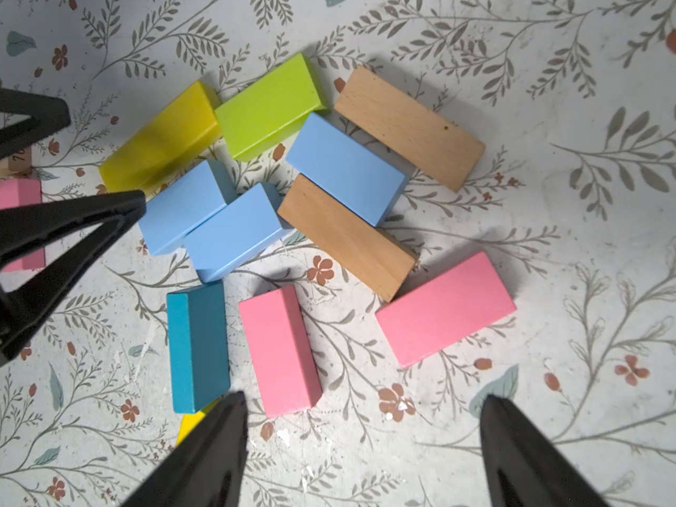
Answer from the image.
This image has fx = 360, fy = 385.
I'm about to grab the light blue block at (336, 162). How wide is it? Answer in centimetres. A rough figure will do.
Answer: Roughly 3 cm.
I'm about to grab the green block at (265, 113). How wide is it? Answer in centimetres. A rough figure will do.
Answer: Roughly 3 cm.
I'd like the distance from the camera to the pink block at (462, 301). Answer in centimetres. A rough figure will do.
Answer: It's 17 cm away.
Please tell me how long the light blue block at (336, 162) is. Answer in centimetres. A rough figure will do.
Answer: I'd say 6 cm.
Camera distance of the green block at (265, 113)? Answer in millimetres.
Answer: Depth: 196 mm.
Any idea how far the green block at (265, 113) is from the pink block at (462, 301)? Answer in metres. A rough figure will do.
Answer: About 0.14 m.
